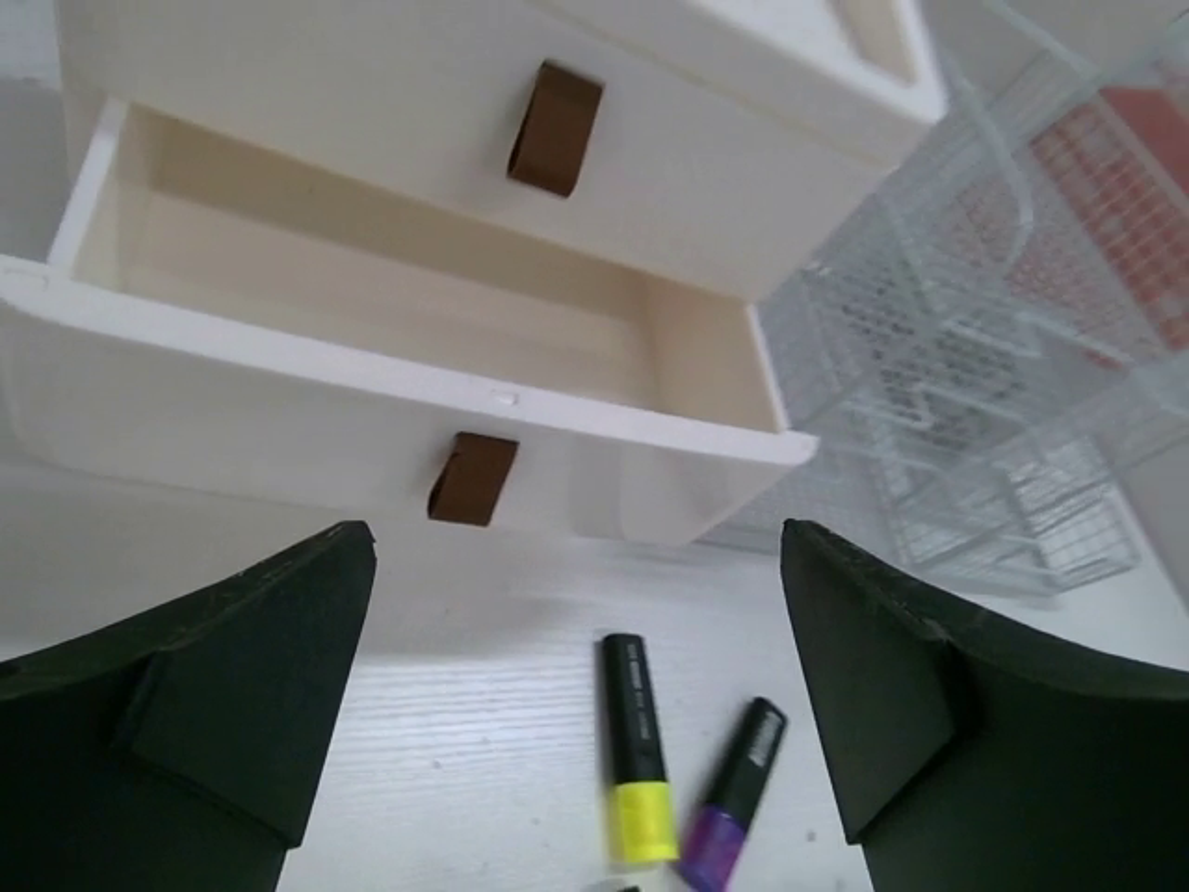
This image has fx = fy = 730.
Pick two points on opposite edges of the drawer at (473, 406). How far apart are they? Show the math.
Actual size: about 24.2 cm
Edge pixels: (29, 262), (753, 497)
Size in pixels = sqrt((753 - 29)^2 + (497 - 262)^2) = 761 px
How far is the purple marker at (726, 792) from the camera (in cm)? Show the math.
Actual size: about 2.5 cm
Edge pixels: (710, 786), (756, 805)
Size in pixels = sqrt((756 - 710)^2 + (805 - 786)^2) = 50 px
Depth = focal length * actual size / size in pixels = 730 * 2.5 / 50 = 36.5 cm
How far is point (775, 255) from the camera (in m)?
0.290
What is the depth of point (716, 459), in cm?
26.4
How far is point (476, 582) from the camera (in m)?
0.360
